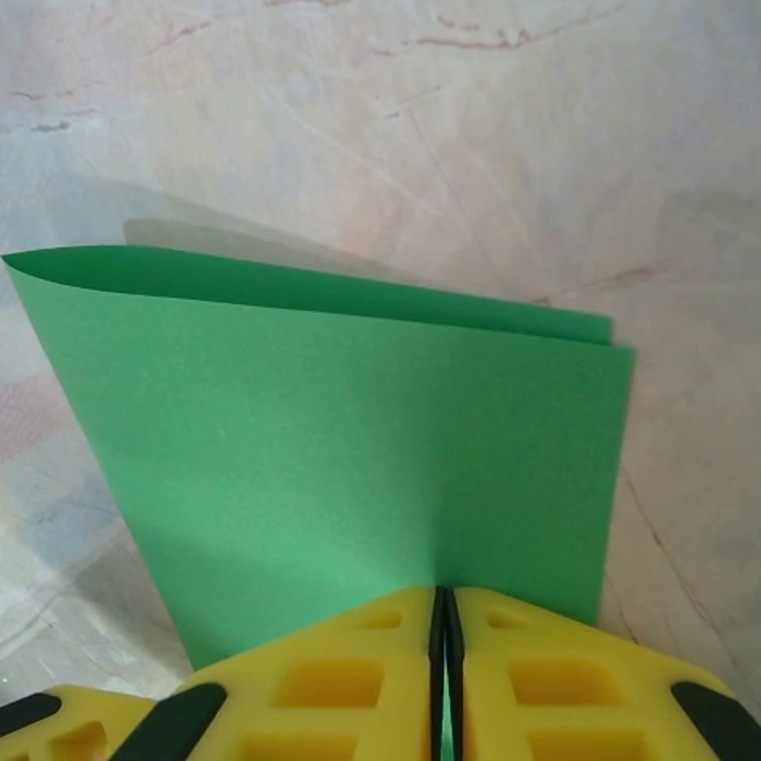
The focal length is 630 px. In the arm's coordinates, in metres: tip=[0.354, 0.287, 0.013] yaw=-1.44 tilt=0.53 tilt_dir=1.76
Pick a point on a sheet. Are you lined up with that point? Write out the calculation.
Sheet: at (349, 460)
Going straight down, the gripper lands at: (451, 611)
Error right in the image ≈ -0.015 m
Error up in the image ≈ 0.024 m
Image right, in the arm's axes = (cos(yaw), sin(yaw)) = (cos(-1.44), sin(-1.44)) = (0.130, -0.991)
Image up, in the arm's axes = (-sin(yaw), cos(yaw)) = (0.991, 0.130)
Move = error right × image right + error up × image up = -0.015 × (0.130, -0.991) + 0.024 × (0.991, 0.130) = (0.022, 0.018) m
Target = tip + move = (0.354, 0.287) + (0.022, 0.018) = (0.376, 0.305) m
Distance to move = √(0.022² + 0.018²) = 0.028 m
Lined up (within 0.02 m)? 0.028 ≥ 0.02, so no
